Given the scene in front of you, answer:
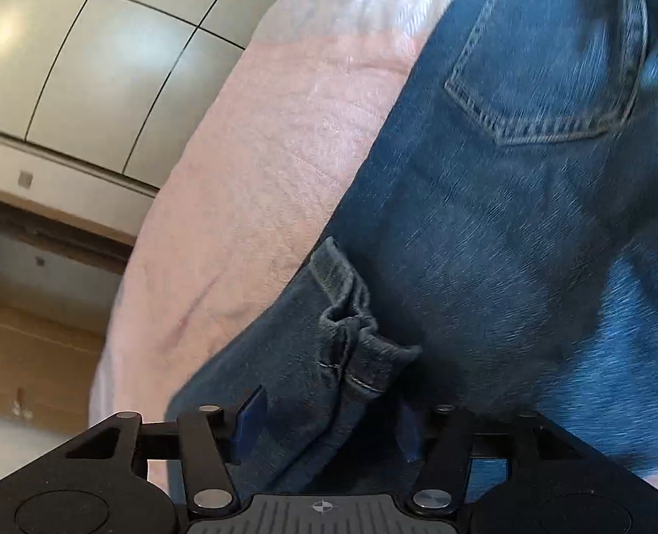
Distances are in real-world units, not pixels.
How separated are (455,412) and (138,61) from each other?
1.992 metres

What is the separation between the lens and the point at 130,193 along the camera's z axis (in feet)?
6.019

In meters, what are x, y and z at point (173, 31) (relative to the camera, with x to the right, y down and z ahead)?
(-0.745, -1.178, 1.439)

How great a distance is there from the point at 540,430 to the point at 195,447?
0.271 feet

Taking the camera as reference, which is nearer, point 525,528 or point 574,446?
point 525,528

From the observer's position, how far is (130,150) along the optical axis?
1.713 meters

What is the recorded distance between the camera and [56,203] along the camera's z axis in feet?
5.483

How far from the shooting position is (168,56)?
150.6cm

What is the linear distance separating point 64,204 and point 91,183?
21.7 centimetres

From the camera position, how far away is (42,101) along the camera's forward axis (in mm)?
1344

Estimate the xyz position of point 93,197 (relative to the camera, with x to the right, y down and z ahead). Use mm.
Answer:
(-1307, -417, 1755)

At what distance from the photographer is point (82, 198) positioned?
5.686 ft

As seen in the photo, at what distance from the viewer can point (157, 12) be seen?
1353 millimetres

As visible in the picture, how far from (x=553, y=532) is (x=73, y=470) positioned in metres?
0.090

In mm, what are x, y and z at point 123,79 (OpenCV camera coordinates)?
(-1009, -963, 1482)

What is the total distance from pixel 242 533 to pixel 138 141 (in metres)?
2.054

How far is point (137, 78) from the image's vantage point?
59.46 inches

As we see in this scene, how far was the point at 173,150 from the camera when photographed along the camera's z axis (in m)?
1.797

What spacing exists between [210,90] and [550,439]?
6.525 ft
